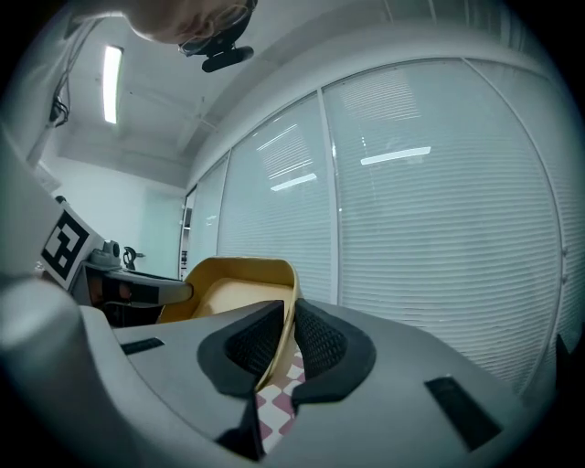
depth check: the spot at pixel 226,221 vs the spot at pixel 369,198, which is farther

spot at pixel 226,221

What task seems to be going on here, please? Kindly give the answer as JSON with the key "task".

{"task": "gripping or handling a yellow tray-like container"}

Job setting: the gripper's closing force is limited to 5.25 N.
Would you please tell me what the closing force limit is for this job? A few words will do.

5.25 N

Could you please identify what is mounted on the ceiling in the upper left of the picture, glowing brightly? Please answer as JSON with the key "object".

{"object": "fluorescent light"}

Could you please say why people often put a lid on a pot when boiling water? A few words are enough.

To keep heat in

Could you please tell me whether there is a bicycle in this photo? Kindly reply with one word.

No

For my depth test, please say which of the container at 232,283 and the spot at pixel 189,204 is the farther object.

spot at pixel 189,204

